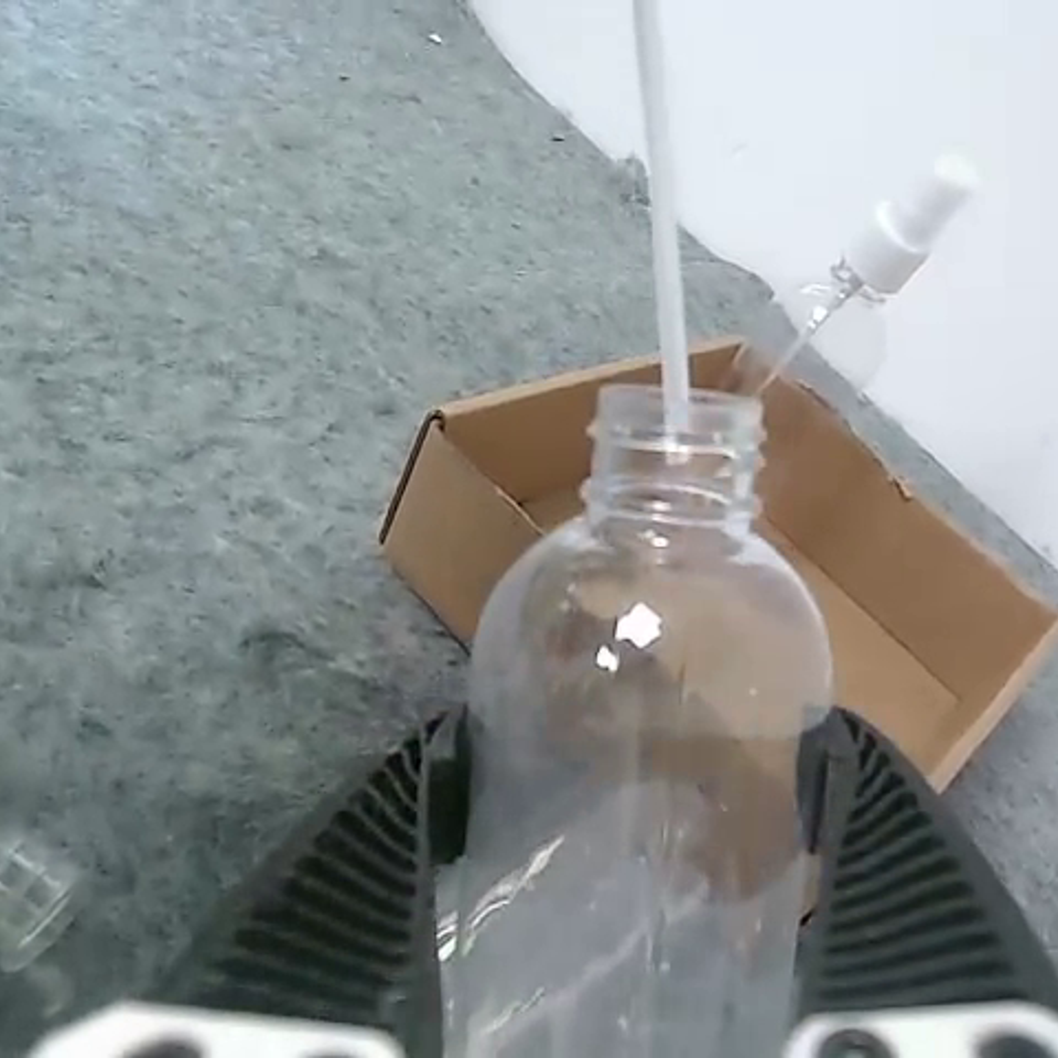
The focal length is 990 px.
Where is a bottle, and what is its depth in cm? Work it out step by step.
Location: (655, 671)
Endpoints: (471, 710), (797, 751)
Span in the image = √((797 − 471)² + (751 − 710)²) = 329 px
True span ≈ 4.0 cm
Distance from the camera = focal length × true span / span in the image = 990 × 4.0 / 329 = 12.0 cm
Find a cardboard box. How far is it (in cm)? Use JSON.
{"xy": [940, 633], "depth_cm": 36.3}
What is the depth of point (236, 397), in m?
0.305
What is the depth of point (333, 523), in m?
0.288
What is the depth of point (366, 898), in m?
0.094
